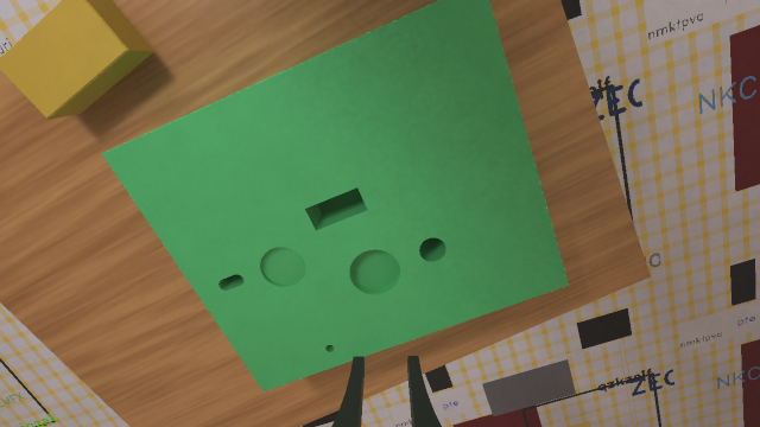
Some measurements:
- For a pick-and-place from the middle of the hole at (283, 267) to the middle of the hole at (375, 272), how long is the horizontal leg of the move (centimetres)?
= 5.3
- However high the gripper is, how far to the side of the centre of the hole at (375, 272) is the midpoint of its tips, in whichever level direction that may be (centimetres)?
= 1.4
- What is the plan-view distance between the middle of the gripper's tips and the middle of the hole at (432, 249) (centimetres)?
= 3.0
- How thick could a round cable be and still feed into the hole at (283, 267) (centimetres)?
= 2.6
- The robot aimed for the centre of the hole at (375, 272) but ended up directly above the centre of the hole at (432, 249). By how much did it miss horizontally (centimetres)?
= 3.6
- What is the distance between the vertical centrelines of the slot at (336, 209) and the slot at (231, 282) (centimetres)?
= 7.8
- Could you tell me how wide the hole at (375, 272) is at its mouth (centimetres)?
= 3.0
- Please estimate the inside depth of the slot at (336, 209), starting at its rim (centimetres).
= 2.7
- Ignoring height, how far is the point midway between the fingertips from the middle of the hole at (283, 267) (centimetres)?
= 5.7
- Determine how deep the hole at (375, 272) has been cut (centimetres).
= 0.7
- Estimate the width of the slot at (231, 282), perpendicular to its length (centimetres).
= 0.8
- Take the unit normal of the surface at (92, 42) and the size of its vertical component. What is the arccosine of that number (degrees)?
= 0
